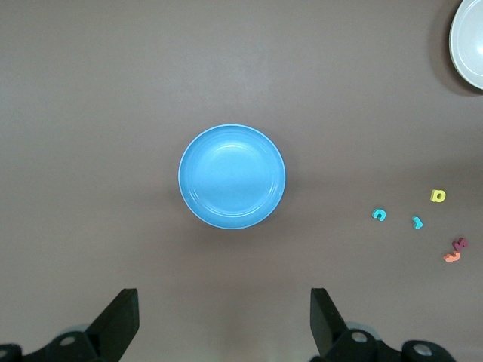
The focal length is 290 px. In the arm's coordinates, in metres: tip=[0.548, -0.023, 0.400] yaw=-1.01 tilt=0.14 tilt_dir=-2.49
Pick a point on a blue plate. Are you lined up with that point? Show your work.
Blue plate: pixel (232, 169)
Spot straight below the gripper: (235, 169)
Gap right in the picture: about -0.006 m
Gap up in the picture: about -0.001 m
Picture right, in the arm's axes = (cos(yaw), sin(yaw)) = (cos(-1.01), sin(-1.01)) = (0.532, -0.847)
Picture up, in the arm's axes = (-sin(yaw), cos(yaw)) = (0.847, 0.532)
Move = gap right * picture right + gap up * picture up = -0.006 * (0.532, -0.847) + (-0.001) * (0.847, 0.532) = (-0.004, 0.005) m
Goal = tip + move = (0.548, -0.023) + (-0.004, 0.005) = (0.544, -0.018) m
Length of the move = sqrt((-0.004)^2 + 0.005^2) = 0.006 m
Lined up (within 0.02 m)? 0.006 < 0.02, so yes
